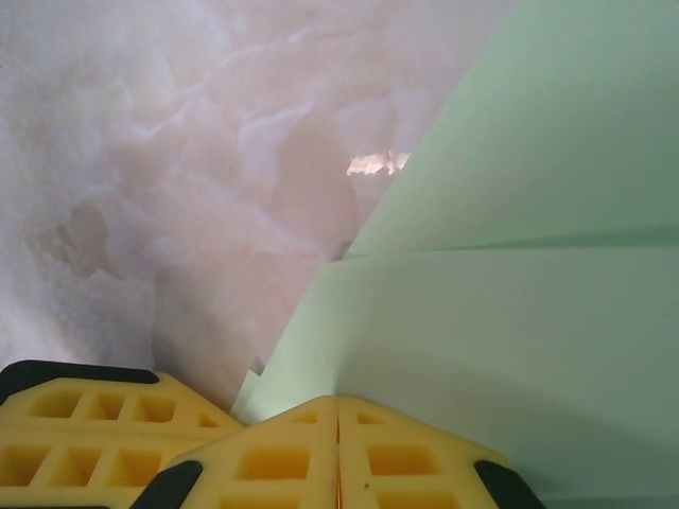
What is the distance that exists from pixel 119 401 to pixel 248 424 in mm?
34

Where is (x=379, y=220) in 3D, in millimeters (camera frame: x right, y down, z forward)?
(7, -7, 75)

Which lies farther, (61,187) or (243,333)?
(61,187)

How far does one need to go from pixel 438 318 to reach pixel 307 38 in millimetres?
55

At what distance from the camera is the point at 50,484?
8.0 cm

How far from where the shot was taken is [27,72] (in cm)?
13.7

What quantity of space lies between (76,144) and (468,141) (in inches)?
4.87

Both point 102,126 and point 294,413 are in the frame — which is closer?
point 294,413

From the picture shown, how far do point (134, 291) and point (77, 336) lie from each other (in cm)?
5.9

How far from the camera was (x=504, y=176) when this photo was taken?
6.1cm

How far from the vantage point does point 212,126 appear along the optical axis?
0.09 meters

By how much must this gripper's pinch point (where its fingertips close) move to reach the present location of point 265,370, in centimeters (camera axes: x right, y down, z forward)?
(-1.9, -0.7, 1.1)

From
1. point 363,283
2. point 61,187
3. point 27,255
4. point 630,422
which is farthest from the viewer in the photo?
point 27,255

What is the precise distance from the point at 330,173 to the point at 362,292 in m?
0.02

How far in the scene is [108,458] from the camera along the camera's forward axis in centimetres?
8.8

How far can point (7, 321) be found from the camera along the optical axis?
220 millimetres

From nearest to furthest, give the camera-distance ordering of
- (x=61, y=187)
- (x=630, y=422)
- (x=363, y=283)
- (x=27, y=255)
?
1. (x=630, y=422)
2. (x=363, y=283)
3. (x=61, y=187)
4. (x=27, y=255)

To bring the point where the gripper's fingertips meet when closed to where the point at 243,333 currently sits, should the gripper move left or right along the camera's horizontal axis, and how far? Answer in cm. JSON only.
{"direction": "left", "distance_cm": 2.5}

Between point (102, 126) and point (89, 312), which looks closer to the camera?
point (102, 126)

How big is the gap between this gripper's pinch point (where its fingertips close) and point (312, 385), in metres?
0.01

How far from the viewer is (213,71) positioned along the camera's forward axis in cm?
8.9

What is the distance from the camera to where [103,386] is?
111mm

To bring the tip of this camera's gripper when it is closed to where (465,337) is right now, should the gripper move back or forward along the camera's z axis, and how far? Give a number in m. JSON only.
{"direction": "back", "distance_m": 0.024}

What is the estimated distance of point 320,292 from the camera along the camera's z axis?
0.09 metres

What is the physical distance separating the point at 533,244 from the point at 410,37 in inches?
1.45

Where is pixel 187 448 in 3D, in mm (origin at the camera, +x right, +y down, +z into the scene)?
(-35, 44, 96)

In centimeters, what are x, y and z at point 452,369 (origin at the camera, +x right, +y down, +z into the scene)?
(1.9, 1.9, 7.2)
